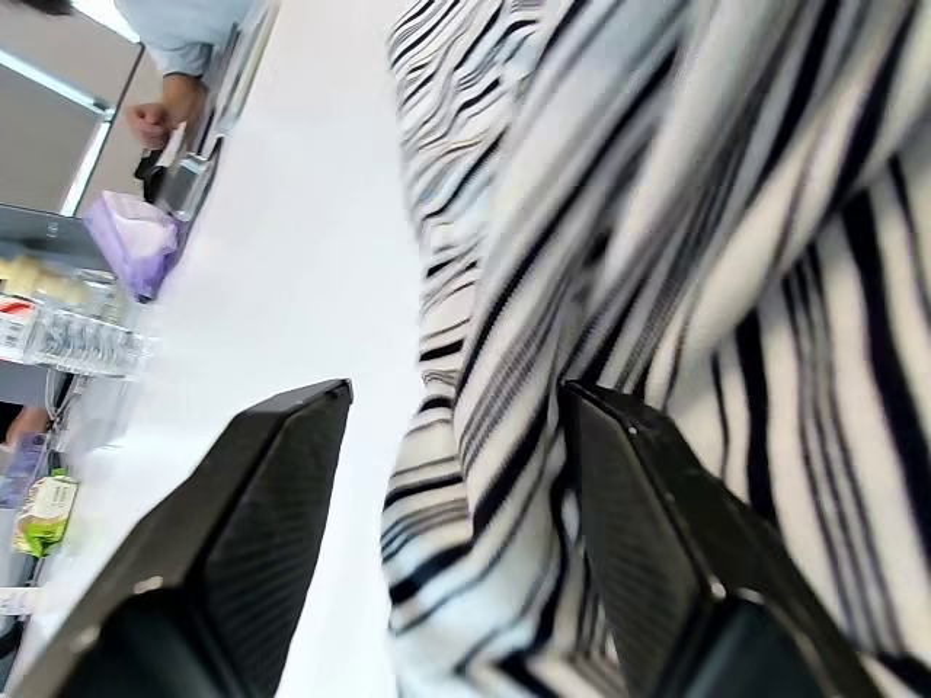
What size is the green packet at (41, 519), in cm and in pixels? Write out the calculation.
True size ≈ 10.0 cm
Edge pixels: (32, 554), (55, 473)
Apparent size = √((55 − 32)² + (554 − 473)²) = 84 px
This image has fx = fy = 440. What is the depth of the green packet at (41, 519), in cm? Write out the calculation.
Distance from the camera = focal length × true size / apparent size = 440 × 10.0 / 84 = 52.4 cm
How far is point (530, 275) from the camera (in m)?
0.09
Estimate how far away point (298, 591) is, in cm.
7.5
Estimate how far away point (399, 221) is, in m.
0.18
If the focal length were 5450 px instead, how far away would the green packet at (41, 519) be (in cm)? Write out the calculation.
Distance from the camera = focal length × true size / apparent size = 5450 × 10.0 / 84 = 648.8 cm
